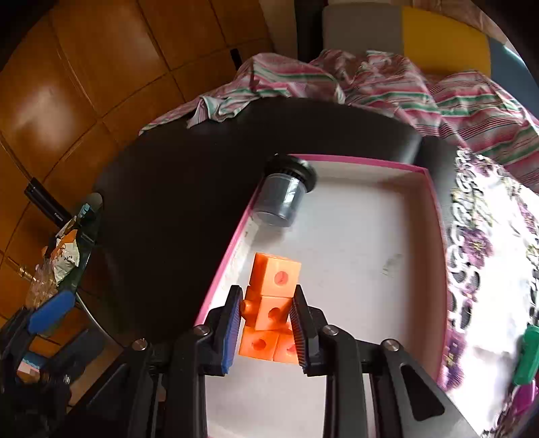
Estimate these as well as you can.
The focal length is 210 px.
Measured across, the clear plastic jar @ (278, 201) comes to 3.9cm.
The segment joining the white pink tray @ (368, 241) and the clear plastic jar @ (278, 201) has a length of 9.4cm.
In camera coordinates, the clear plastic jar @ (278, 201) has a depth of 18.6cm.
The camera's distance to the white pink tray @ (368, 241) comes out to 18.1cm.
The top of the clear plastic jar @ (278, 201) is 5.3cm above the table.
